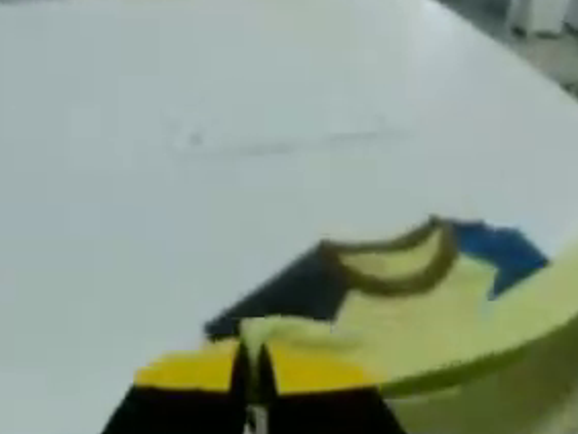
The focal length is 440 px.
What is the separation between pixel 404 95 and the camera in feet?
1.916

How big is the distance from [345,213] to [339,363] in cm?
30.2

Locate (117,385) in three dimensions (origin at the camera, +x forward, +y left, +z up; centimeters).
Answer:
(25.6, 10.9, -11.4)

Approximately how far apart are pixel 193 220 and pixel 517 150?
0.428 m

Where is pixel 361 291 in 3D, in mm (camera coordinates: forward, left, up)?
(336, -57, -59)

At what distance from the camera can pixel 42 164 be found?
1.278 feet

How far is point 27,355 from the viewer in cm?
25.5

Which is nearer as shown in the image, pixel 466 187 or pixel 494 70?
pixel 466 187

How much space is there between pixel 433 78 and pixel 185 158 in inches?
16.91

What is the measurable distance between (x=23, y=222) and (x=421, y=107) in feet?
1.649

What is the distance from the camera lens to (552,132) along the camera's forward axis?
1.913ft

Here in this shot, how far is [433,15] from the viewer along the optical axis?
902 mm

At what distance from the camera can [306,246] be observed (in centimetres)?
36.7

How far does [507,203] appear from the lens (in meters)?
0.442

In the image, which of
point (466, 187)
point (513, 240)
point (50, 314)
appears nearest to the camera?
point (50, 314)

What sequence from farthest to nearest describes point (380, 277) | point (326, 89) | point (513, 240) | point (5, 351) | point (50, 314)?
point (326, 89) > point (513, 240) > point (380, 277) > point (50, 314) > point (5, 351)

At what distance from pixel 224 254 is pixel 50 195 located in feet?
0.578

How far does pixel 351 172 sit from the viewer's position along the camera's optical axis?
444 millimetres

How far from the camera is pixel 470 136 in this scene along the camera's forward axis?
1.750 feet

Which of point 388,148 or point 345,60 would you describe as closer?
point 388,148

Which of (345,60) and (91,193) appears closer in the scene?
(91,193)

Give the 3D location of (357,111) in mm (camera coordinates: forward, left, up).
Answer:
(533, -88, 131)

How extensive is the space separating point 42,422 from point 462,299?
0.324 meters
